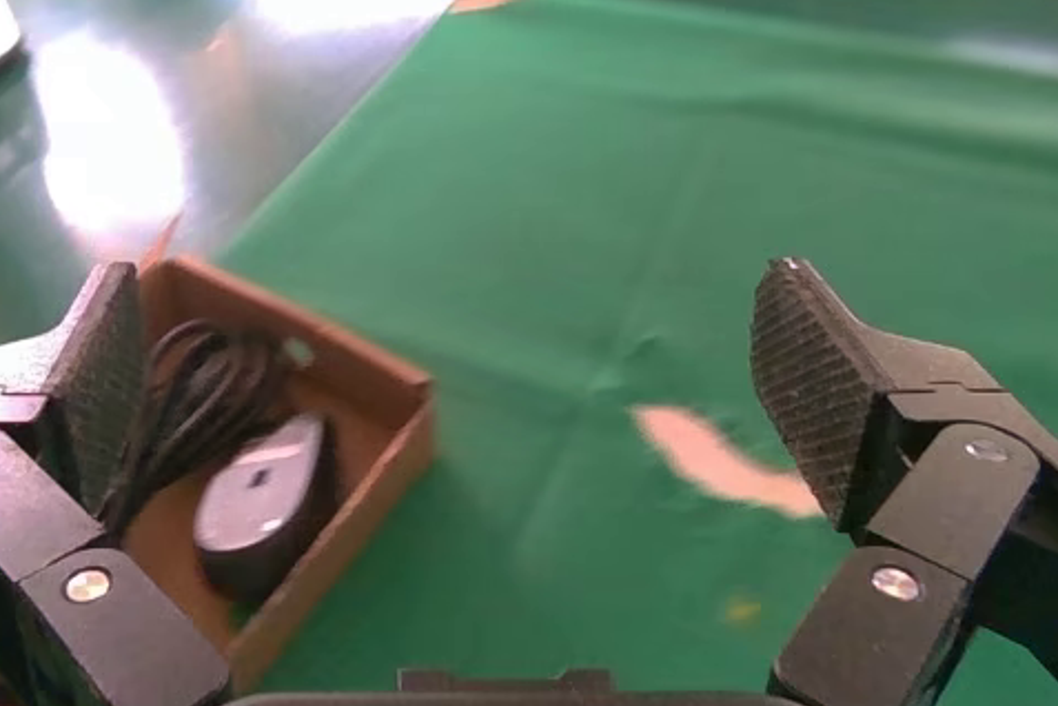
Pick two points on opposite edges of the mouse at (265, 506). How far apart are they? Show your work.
Real size: about 9.4 cm
Edge pixels: (207, 580), (329, 425)
Size in the image = sqrt((329 - 207)^2 + (580 - 425)^2) = 197 px
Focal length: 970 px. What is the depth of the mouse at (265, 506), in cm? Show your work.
Depth = focal length * real size / size in the image = 970 * 9.4 / 197 = 46.3 cm
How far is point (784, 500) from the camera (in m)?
0.45
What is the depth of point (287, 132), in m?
2.01
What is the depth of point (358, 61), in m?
2.17
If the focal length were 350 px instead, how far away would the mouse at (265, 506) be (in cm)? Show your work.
Depth = focal length * real size / size in the image = 350 * 9.4 / 197 = 16.7 cm
